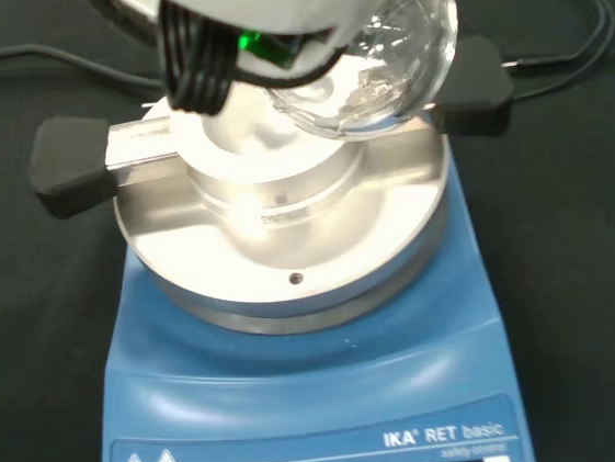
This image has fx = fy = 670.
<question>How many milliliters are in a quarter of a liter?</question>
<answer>There are 250 milliliters in a quarter of a liter.</answer>
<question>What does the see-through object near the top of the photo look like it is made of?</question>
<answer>It looks like a rounded piece of clear glass.</answer>
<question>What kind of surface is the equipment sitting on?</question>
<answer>It is sitting on a plain black surface.</answer>
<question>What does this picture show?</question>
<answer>It shows a blue IKA RET basic lab device with a round silver metal top and black handles on both sides, seen from above.</answer>
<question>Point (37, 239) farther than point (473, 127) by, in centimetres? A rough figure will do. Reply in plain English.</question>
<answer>Approximately 12cm.</answer>
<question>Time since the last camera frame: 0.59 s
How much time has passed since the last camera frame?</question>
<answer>0.59 seconds have passed since the last camera frame.</answer>
